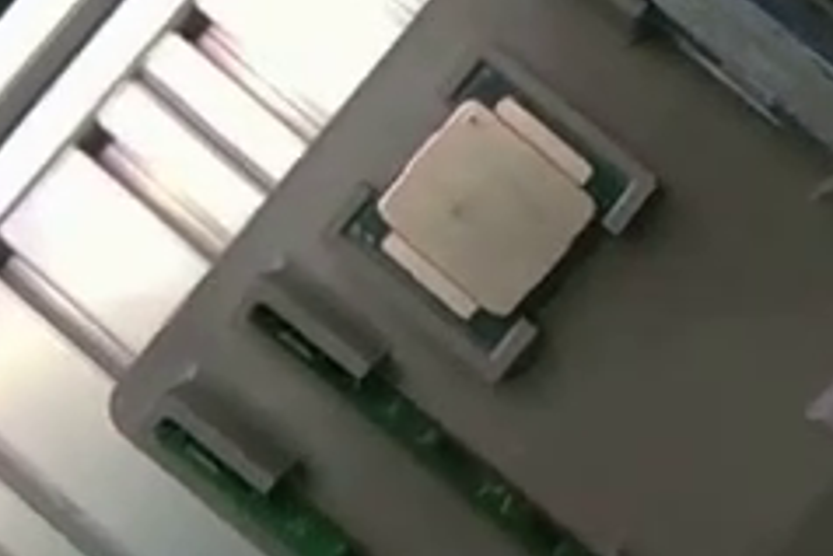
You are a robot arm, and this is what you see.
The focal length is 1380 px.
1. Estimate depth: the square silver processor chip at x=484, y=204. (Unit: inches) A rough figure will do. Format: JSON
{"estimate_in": 13}
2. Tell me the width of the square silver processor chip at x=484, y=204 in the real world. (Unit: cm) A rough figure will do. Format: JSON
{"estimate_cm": 4}
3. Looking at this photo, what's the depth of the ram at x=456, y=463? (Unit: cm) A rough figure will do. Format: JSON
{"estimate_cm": 34}
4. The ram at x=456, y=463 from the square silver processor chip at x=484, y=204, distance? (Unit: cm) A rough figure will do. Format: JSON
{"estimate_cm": 6}
